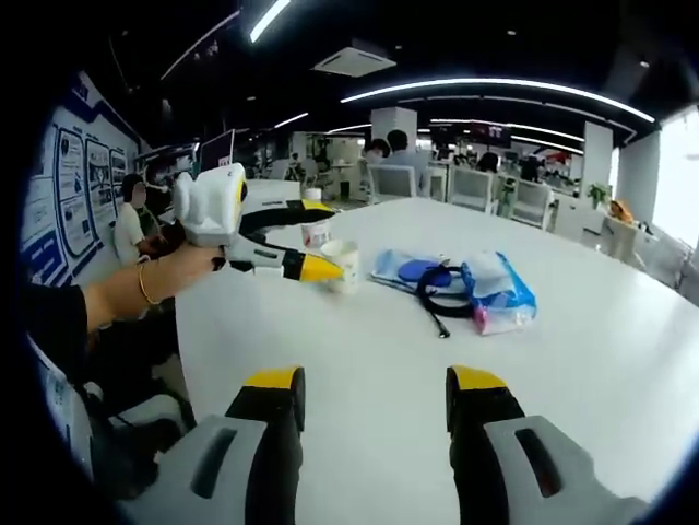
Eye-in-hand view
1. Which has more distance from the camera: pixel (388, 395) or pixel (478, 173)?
pixel (478, 173)
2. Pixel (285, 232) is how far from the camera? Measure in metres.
about 0.750 m
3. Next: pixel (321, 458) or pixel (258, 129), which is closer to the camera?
pixel (321, 458)
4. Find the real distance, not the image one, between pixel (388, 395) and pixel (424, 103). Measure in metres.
about 6.663 m
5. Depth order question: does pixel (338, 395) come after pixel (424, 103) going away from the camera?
no
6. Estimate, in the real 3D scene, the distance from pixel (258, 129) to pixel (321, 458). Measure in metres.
about 6.179 m
